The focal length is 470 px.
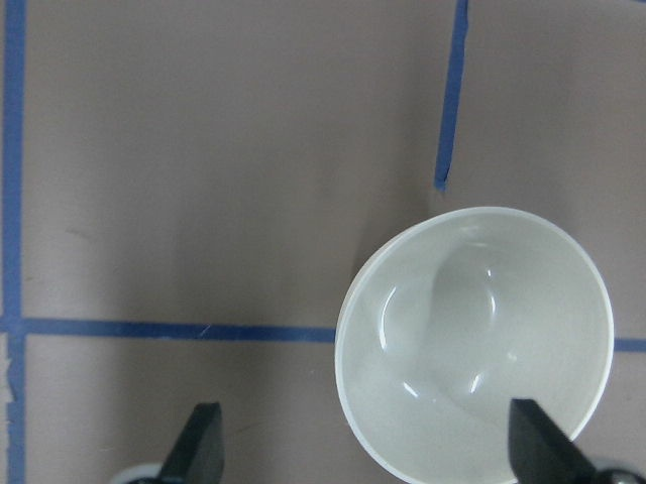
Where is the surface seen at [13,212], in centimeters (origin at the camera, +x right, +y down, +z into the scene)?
(-17.0, -1.7, 25.5)

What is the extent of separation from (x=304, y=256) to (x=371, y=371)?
0.267 feet

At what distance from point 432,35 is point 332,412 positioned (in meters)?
0.243

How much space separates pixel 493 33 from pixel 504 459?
25.1 cm

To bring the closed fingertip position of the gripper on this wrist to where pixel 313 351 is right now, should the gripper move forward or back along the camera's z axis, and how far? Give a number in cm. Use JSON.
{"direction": "forward", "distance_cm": 13.3}

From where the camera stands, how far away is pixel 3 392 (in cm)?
26.5

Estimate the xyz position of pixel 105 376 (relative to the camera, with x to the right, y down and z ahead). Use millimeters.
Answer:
(-129, 78, 274)

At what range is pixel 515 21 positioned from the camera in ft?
0.951

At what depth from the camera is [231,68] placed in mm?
265

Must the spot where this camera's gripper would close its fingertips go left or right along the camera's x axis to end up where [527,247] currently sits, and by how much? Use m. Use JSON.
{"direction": "right", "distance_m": 0.099}

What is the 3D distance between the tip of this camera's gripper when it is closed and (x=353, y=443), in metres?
0.163

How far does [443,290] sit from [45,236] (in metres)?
0.238

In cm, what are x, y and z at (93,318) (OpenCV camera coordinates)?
(-13.3, 4.3, 26.8)

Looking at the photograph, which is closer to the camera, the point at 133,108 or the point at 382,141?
the point at 133,108

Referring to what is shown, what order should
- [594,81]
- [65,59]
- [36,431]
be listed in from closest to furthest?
1. [65,59]
2. [36,431]
3. [594,81]

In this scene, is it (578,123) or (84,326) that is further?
(578,123)

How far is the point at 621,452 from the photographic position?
13.52 inches

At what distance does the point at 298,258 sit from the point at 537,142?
17.1 centimetres

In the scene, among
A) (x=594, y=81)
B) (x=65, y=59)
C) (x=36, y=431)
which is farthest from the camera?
(x=594, y=81)

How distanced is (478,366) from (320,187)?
15.8 cm

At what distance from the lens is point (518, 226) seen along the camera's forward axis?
240 mm

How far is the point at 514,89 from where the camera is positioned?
0.968 feet

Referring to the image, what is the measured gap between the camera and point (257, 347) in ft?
0.940

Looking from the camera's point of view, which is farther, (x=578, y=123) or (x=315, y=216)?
(x=578, y=123)

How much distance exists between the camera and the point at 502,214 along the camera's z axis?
0.227 m

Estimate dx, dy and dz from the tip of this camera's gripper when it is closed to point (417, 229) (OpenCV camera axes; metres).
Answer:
(0.031, -0.064, 0.059)

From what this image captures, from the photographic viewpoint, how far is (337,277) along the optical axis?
11.42 inches
